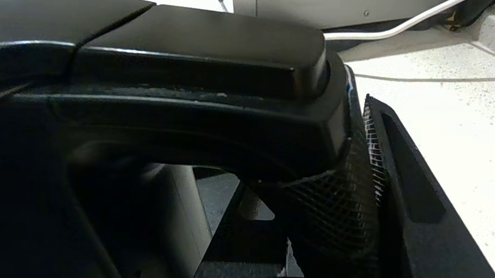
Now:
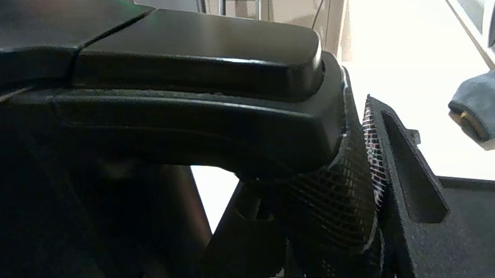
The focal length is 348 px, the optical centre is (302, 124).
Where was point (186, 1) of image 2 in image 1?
out of view
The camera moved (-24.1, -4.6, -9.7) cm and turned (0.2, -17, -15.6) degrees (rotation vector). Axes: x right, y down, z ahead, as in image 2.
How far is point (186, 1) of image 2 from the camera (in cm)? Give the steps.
Same point in image 1: out of view, so can't triangulate
Depth by eye ~ 156.2 cm
